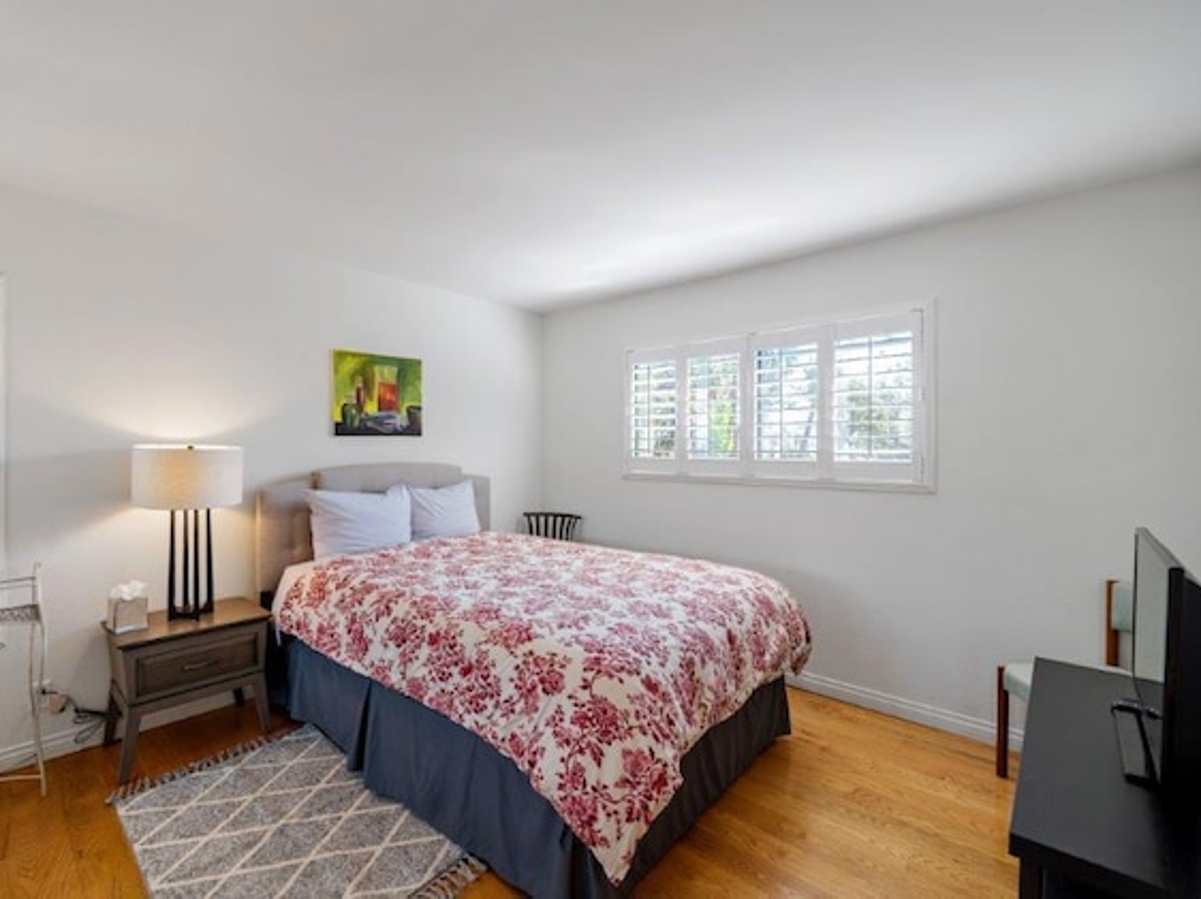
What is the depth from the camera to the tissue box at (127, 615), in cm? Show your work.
Edge pixels: (107, 615), (148, 615)
Actual size across the view ≈ 18.1 cm
Size in pixels = 148 - 107 = 41 px
Focal length ≈ 580 px
Distance = focal length · actual size / size in pixels = 580 · 18.1 / 41 = 256.0 cm
